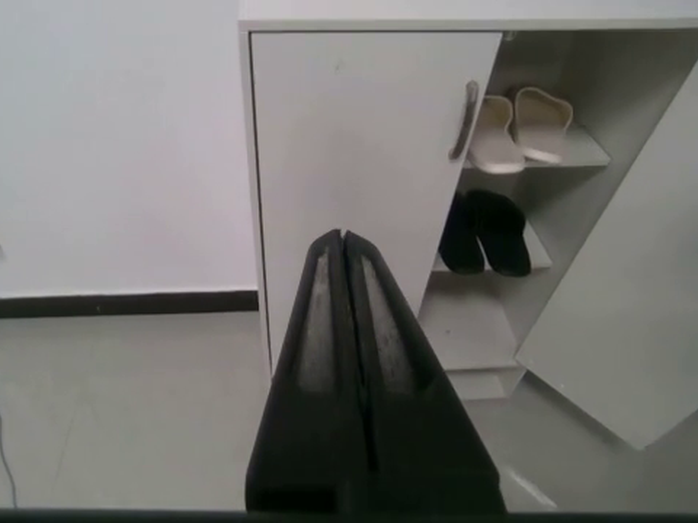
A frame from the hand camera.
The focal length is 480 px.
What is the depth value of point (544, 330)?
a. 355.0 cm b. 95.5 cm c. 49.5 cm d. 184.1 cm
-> b. 95.5 cm
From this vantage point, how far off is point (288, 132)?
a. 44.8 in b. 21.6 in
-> b. 21.6 in
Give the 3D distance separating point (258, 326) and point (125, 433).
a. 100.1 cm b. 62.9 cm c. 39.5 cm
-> c. 39.5 cm
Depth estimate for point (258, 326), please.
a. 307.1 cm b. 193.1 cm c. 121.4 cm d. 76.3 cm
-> c. 121.4 cm
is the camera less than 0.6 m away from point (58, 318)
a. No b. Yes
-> a. No
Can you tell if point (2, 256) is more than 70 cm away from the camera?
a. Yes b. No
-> a. Yes
